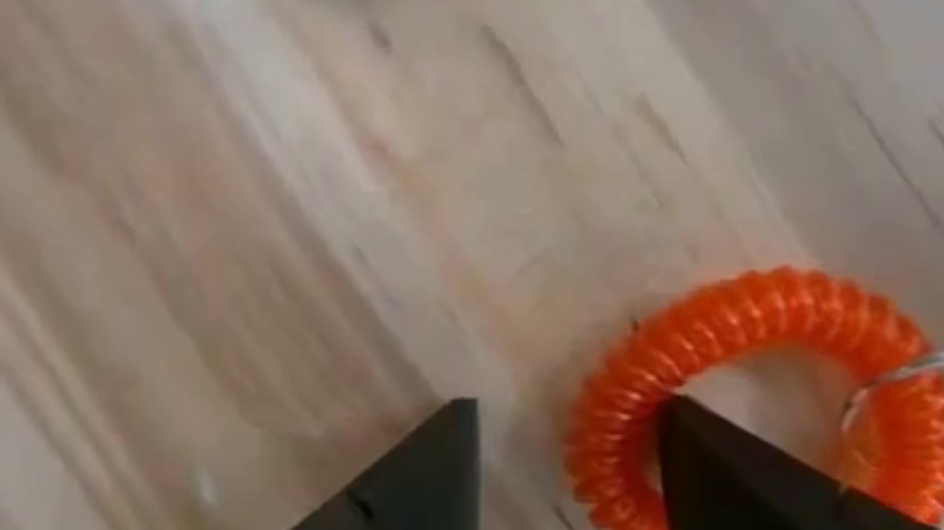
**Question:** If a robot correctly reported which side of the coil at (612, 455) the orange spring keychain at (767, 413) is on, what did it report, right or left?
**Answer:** right

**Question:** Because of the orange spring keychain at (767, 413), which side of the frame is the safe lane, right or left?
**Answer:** left

